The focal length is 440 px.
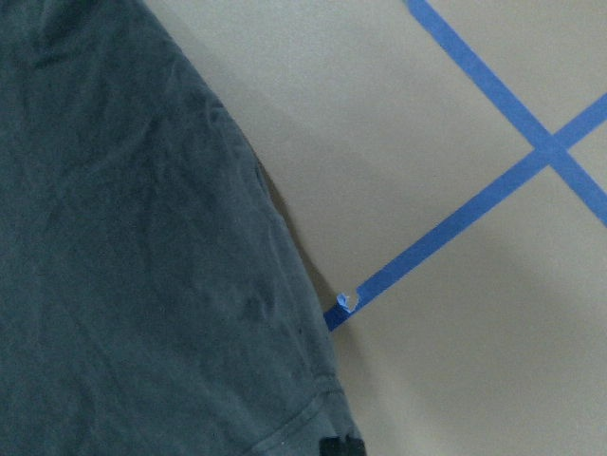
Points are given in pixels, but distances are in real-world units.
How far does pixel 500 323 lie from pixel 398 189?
8.3 centimetres

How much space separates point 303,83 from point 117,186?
0.417 feet

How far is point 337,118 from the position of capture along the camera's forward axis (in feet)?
0.786

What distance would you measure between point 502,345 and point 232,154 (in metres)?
0.172

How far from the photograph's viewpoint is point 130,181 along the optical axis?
0.859 feet

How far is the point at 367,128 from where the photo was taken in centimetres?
23.6

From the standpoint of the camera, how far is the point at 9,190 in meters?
0.281

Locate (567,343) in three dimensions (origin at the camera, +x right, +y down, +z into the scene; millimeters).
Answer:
(125, 56, 209)

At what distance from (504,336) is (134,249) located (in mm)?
208

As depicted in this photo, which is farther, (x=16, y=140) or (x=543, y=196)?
(x=16, y=140)

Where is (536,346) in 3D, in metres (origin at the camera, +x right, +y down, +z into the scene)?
(0.112, 0.058, 0.212)

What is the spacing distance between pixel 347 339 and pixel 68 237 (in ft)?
0.589

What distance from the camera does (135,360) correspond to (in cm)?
25.6

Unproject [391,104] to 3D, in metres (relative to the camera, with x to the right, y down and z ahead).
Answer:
(0.046, -0.065, 0.233)

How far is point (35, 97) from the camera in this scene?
0.920 feet

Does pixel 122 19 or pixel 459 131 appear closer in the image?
pixel 459 131

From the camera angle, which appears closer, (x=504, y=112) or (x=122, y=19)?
(x=504, y=112)

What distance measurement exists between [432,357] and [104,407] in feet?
0.625

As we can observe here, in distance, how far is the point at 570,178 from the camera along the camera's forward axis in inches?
8.34

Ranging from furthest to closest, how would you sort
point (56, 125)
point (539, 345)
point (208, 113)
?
1. point (56, 125)
2. point (208, 113)
3. point (539, 345)

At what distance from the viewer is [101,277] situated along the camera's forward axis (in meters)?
0.263

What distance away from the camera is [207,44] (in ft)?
0.851

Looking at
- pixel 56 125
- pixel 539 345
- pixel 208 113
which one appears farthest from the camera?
pixel 56 125
